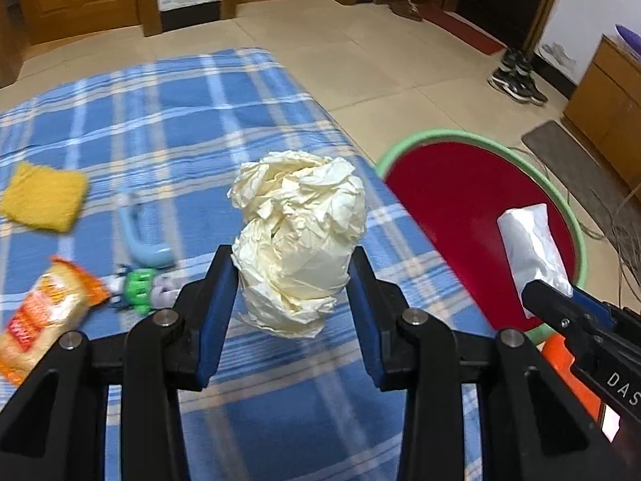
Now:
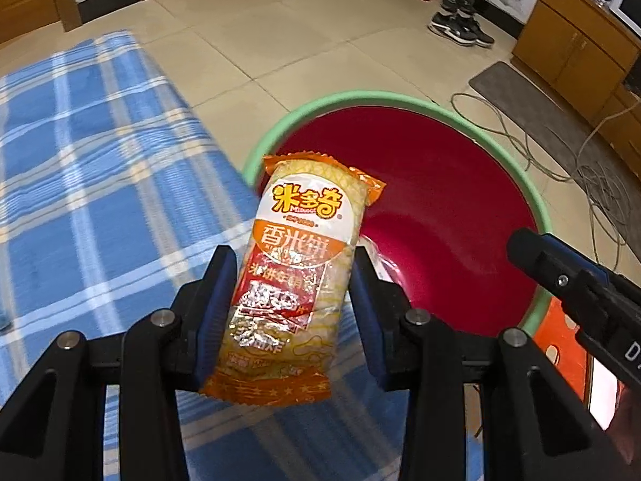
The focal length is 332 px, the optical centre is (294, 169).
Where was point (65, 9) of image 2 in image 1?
[147, 16]
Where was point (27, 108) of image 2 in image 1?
[179, 95]
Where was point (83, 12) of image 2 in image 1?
[165, 21]
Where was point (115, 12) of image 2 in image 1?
[195, 26]
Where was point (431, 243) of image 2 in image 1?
[486, 265]
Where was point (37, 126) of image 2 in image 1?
[199, 111]
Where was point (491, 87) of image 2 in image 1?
[541, 143]
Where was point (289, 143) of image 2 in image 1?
[402, 161]
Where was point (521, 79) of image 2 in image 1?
[569, 139]
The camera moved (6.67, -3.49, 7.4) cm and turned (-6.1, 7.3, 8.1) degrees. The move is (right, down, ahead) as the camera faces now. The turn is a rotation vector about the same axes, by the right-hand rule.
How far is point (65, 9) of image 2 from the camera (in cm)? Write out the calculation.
In image 1: (147, 16)
Lens distortion: too large to triangulate
Estimated depth ≈ 122.1 cm
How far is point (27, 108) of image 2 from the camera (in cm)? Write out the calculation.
In image 1: (179, 95)
Lens distortion: too large to triangulate
Estimated depth ≈ 21.3 cm
